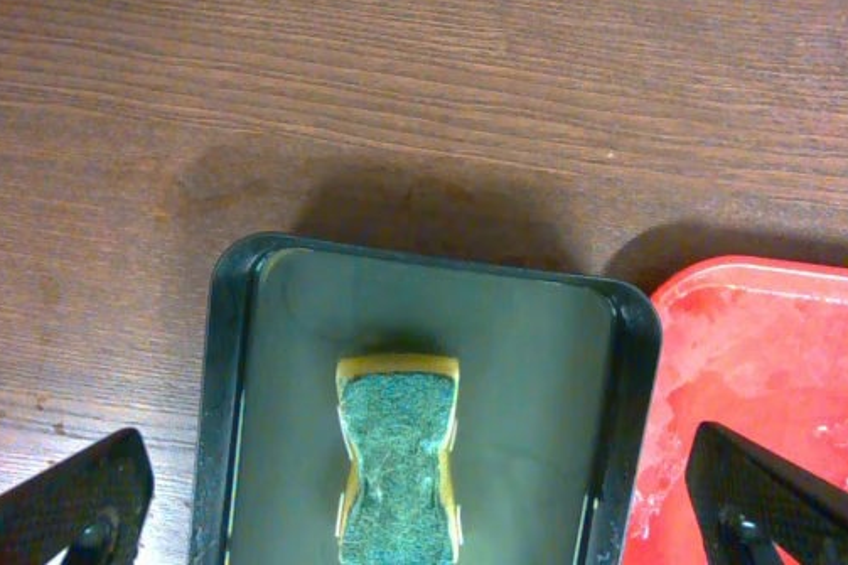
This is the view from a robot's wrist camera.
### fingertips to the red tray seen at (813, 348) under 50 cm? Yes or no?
Yes

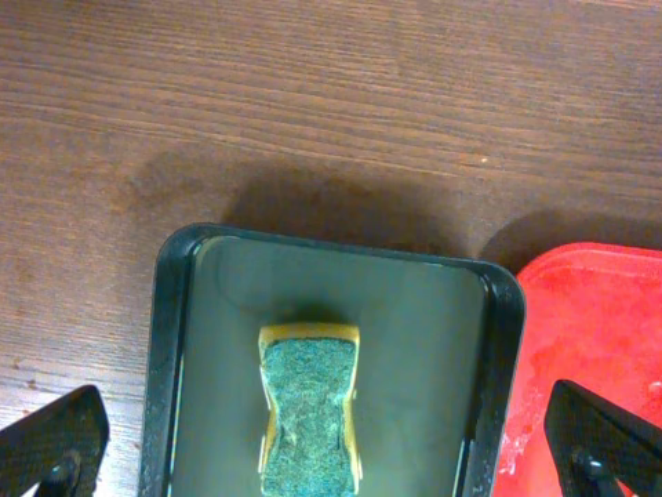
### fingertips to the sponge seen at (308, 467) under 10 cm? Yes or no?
No

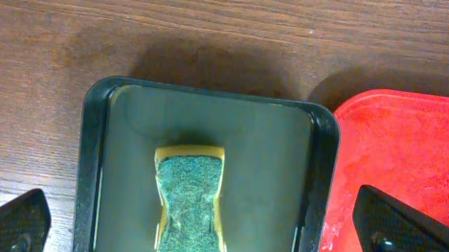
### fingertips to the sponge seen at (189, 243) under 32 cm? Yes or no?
Yes

